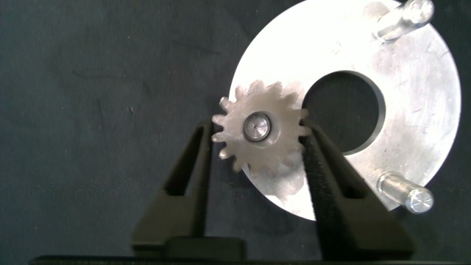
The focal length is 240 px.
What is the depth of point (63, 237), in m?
0.16
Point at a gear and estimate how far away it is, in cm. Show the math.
Location: (260, 132)
Edges: (259, 172), (262, 83)
Apparent size = √((262 - 259)² + (172 - 83)²) = 89 px
True size ≈ 4.1 cm
Depth = focal length · true size / apparent size = 240 · 4.1 / 89 = 11.1 cm
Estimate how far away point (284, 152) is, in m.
0.11
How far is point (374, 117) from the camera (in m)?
0.15
